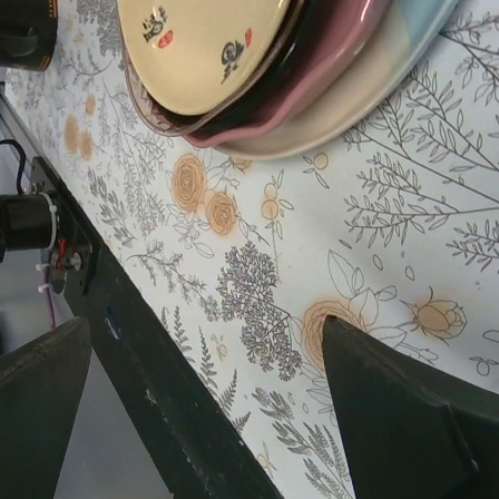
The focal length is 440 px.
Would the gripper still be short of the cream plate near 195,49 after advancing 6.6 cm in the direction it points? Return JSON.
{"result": true}
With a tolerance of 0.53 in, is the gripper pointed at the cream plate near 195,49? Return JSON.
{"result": false}
